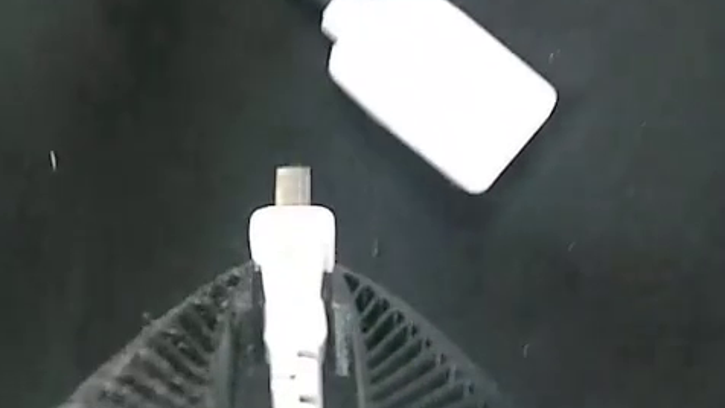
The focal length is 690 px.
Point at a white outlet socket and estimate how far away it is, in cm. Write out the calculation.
Pixel: (440, 99)
Opposite edges: (383, 127), (471, 20)
Size in pixels = sqrt((471 - 383)^2 + (127 - 20)^2) = 139 px
Physical size: about 3.2 cm
Distance from the camera = focal length * physical size / size in pixels = 690 * 3.2 / 139 = 15.9 cm
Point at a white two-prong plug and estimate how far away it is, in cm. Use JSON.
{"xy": [294, 236], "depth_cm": 12.6}
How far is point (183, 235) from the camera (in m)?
0.181
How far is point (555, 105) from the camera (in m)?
0.176
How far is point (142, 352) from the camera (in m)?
0.101
